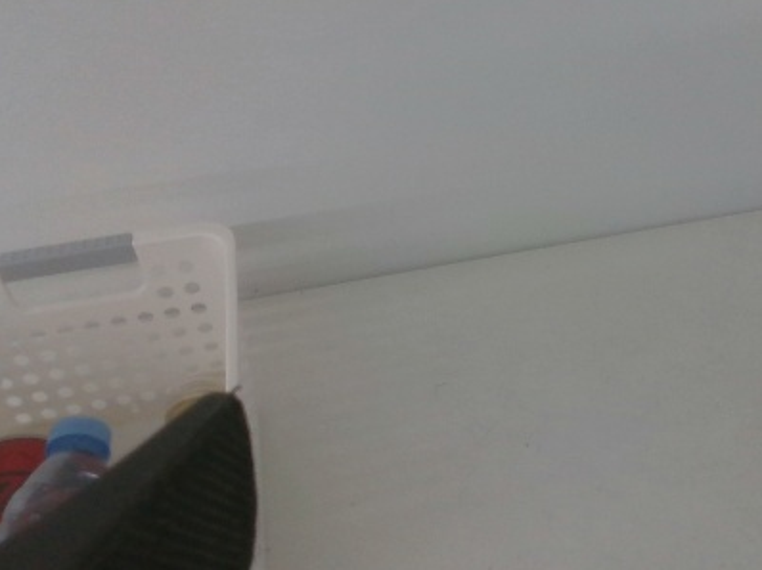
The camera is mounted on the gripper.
### Should the end effector go left or right so it's aligned with the bottle near 77,444? Reply in plain English.
Confirmed: left.

### how far do the fingers have to go forward to get to the bottle near 77,444
Reply in plain English.
About 288 millimeters along the axis.

